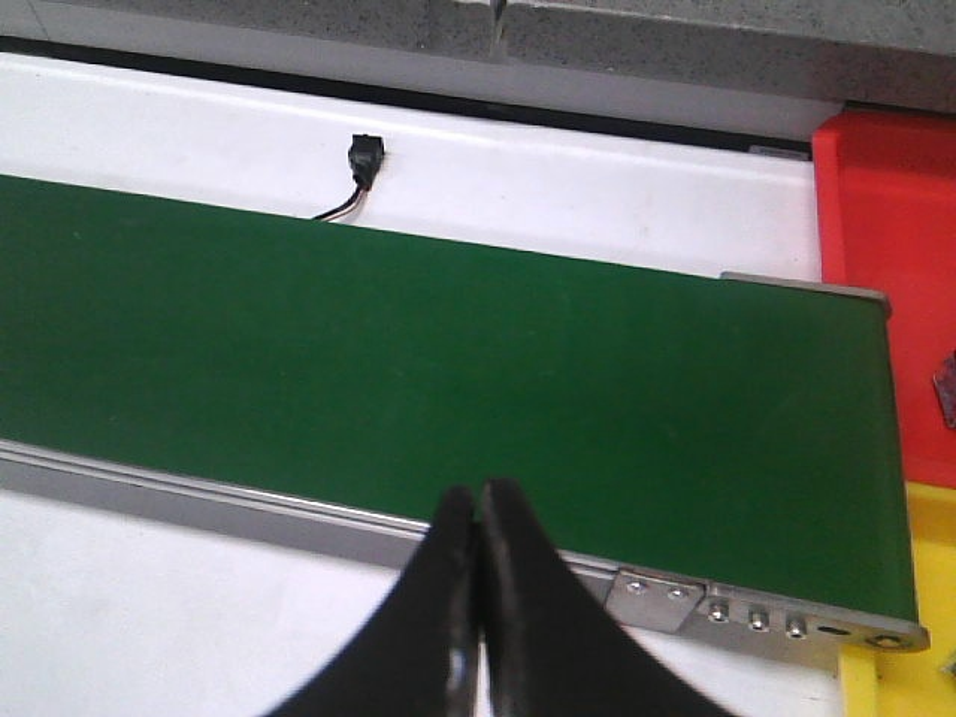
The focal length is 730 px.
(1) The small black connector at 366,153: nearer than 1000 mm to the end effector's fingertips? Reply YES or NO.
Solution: YES.
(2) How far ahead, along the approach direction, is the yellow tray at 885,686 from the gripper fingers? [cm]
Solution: That'd be 14.9 cm.
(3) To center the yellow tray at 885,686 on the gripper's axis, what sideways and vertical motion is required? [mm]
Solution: It's 172 mm to the right and 179 mm down in the gripper's frame.
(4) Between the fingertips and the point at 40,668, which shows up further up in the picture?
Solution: In the picture, the fingertips appear further up.
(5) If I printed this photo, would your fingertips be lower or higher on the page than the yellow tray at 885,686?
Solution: In the photo, the fingertips appear higher than the yellow tray at 885,686.
